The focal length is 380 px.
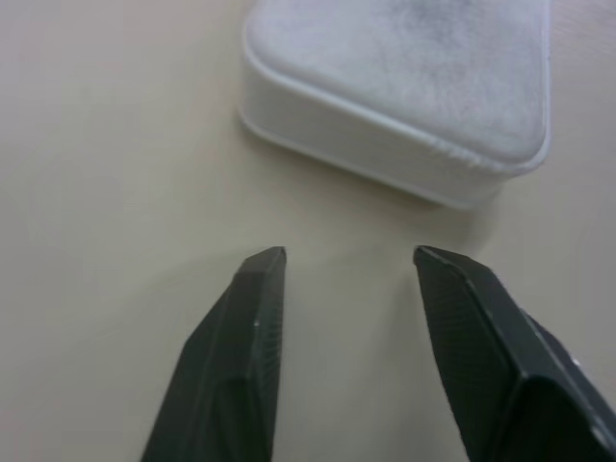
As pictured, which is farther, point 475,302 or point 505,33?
point 505,33

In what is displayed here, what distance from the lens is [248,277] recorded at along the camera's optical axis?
0.078m

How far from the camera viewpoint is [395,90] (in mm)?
95

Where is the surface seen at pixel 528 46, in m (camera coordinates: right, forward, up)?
(0.066, 0.111, 0.055)

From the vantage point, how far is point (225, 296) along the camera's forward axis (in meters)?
0.074

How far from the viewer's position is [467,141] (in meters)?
0.096

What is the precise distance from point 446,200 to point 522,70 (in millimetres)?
42

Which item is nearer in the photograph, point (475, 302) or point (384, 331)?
point (475, 302)

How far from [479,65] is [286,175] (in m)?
0.063

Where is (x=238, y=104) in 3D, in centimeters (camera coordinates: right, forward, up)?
(-2.3, 12.3, 4.2)

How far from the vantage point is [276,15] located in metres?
0.098

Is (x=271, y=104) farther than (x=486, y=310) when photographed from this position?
Yes

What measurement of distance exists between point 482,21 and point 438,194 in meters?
0.053

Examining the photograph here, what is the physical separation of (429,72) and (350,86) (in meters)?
0.023

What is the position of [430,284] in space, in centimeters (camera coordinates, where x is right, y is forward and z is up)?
(3.0, 9.2, -1.3)

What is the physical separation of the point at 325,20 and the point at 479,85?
4.5cm

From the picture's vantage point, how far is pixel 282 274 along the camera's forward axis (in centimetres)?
10.1

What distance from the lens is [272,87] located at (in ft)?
0.321

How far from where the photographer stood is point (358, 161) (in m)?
0.112

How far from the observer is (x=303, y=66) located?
9.4 centimetres
